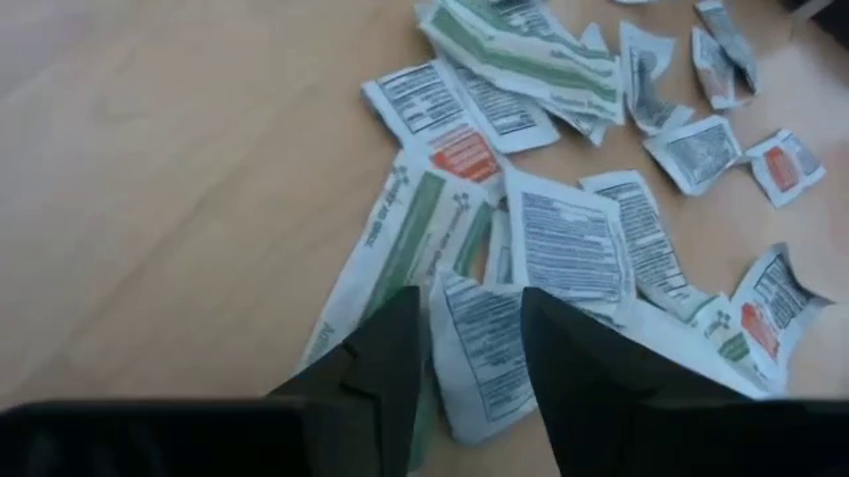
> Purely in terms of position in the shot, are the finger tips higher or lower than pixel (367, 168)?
Lower.
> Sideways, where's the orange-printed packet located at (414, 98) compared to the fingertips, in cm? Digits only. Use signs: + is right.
-1.4
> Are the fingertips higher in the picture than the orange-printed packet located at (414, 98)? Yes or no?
No.
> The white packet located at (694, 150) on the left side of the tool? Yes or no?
No.
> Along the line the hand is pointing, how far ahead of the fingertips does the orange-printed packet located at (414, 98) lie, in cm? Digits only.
5.0
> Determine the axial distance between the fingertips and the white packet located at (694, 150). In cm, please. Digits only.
9.9
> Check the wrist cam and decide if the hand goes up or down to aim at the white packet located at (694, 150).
up
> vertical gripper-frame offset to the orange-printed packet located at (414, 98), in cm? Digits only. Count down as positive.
-4.9
